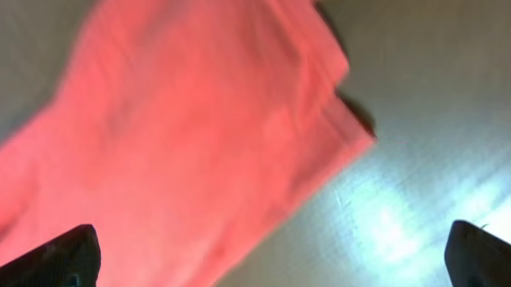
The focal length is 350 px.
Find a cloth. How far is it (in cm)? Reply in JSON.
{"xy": [194, 130], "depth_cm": 24.8}
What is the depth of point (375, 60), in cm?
20.6
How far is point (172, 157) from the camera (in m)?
0.259
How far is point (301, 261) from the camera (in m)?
0.261
